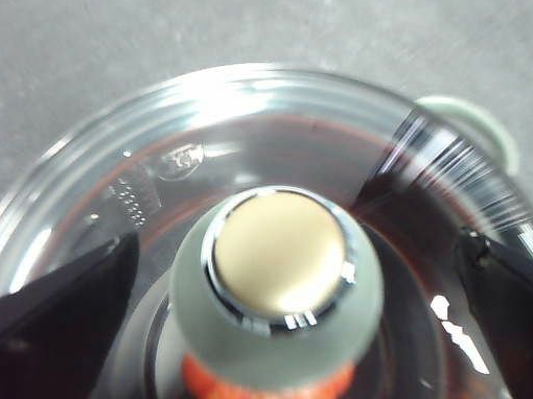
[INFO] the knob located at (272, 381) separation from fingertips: 0.045 meters
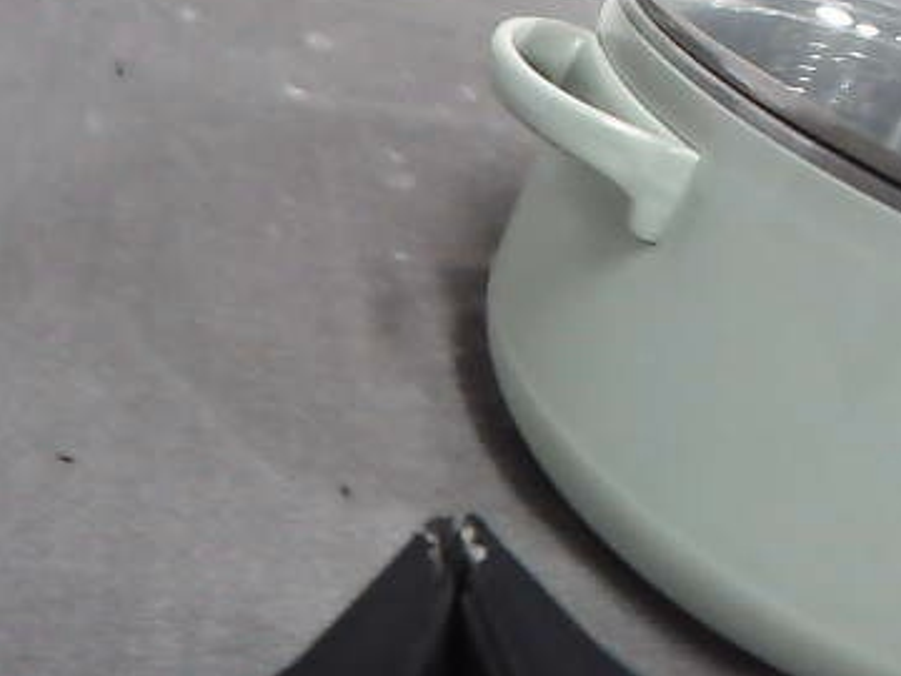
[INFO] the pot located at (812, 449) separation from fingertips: 0.144 meters
